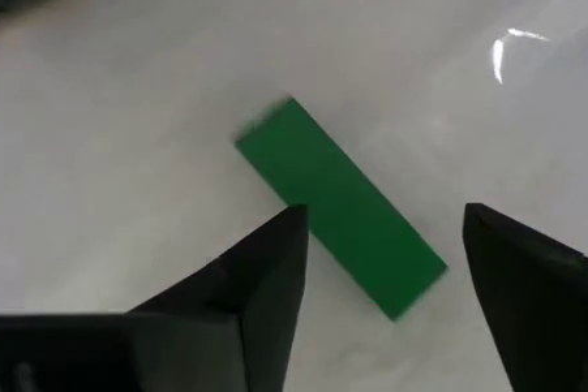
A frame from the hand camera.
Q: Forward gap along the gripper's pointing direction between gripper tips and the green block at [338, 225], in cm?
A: about 1.5 cm
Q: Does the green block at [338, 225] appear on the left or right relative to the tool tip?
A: left
